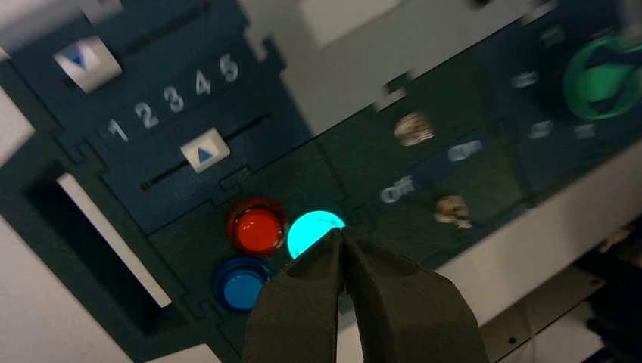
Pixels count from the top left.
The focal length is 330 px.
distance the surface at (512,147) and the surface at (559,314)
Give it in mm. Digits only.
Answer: 386
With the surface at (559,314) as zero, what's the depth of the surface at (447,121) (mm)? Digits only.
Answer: -260
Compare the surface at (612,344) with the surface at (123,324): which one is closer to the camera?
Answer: surface at (123,324)
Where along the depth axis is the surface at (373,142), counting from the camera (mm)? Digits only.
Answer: 178
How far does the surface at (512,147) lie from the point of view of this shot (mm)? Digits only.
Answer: 195
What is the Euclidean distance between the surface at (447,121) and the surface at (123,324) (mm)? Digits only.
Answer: 207
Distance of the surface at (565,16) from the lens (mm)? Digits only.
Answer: 185
